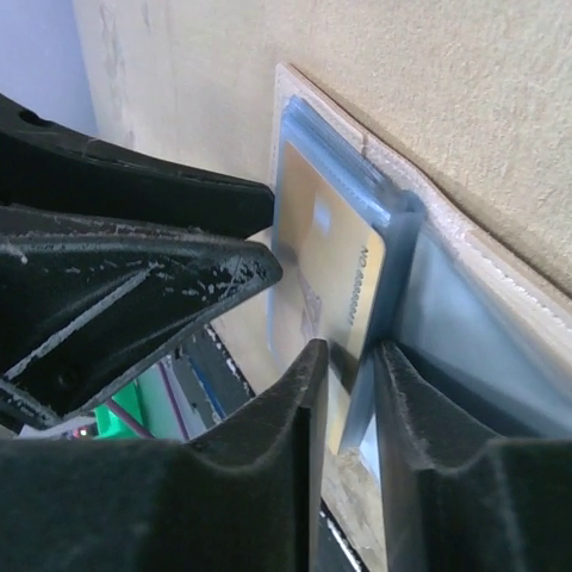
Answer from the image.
Q: pointing line of jaws within 0.037 meters of the gold card
Yes or no?
A: yes
Q: How much more must the gripper move forward for its fingers to be level with the gold card, in metres? Just the number.
A: 0.016
